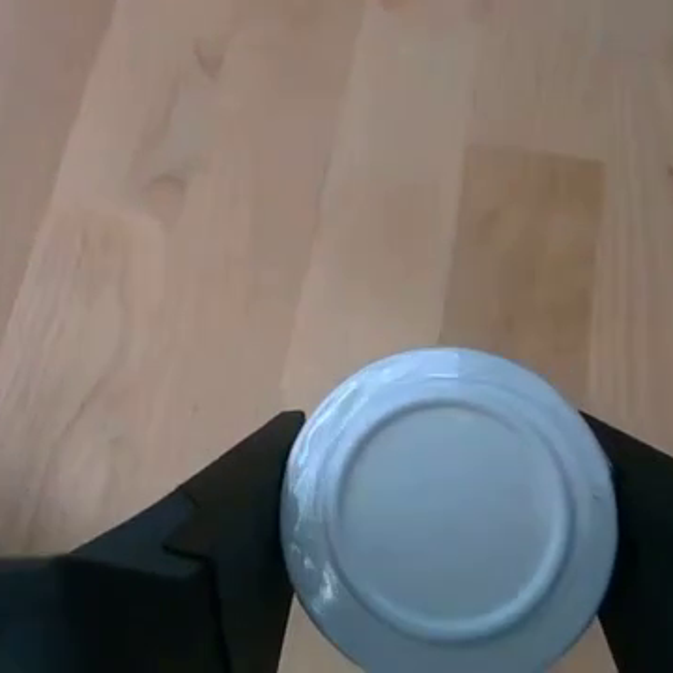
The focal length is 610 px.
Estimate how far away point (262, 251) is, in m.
0.203
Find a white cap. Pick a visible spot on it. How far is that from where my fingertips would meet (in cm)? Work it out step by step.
Where the fingertips would meet: at (429, 448), depth: about 11.0 cm
White cap: at (449, 513), depth: about 7.3 cm
Ahead = object depth - fingertip depth = 7.3 - 11.0 = -3.7 cm
Right of the fingertips: about -0.1 cm
Down from the fingertips: about 0.1 cm
Total distance = sqrt(ahead^2 + right^2 + down^2) = sqrt((-3.7)^2 + (-0.1)^2 + 0.1^2) = 3.7 cm
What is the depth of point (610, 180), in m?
0.208
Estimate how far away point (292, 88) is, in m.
0.220
